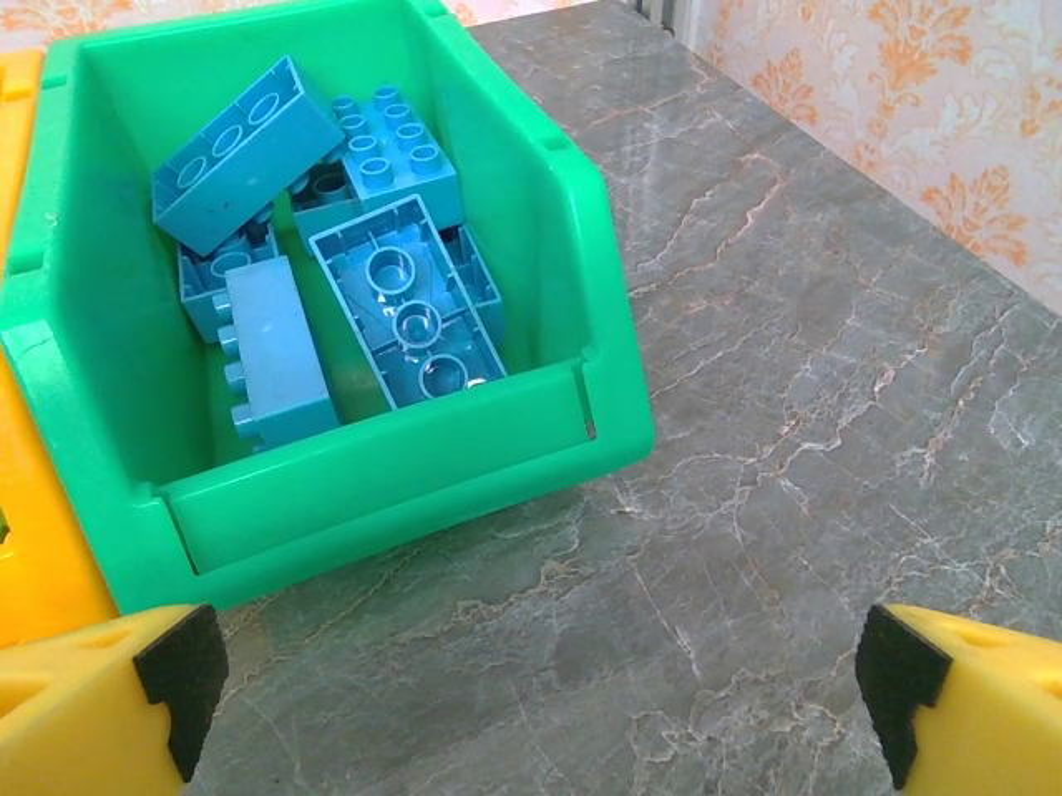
Quick question, how long is the blue lego brick at <256, 153>? Reply in plain English.

Probably 0.063 meters.

Which sits further from the lens, the green container or the blue lego brick at <256, 153>? Reply in plain English.

Probably the blue lego brick.

